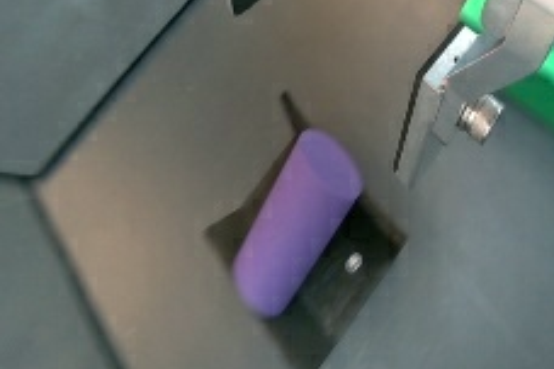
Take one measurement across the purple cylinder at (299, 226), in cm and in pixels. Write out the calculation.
True size ≈ 4.7 cm
Endpoints: (264, 208), (326, 241)
Size in pixels = √((326 − 264)² + (241 − 208)²) = 70 px
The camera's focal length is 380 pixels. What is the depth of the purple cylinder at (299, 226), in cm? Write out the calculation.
Depth = focal length × true size / size in pixels = 380 × 4.7 / 70 = 25.5 cm
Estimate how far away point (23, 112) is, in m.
0.365
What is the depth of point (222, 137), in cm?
36.5
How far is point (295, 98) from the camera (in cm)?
36.3
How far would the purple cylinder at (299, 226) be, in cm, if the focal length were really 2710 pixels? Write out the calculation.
Depth = focal length × true size / size in pixels = 2710 × 4.7 / 70 = 182.0 cm
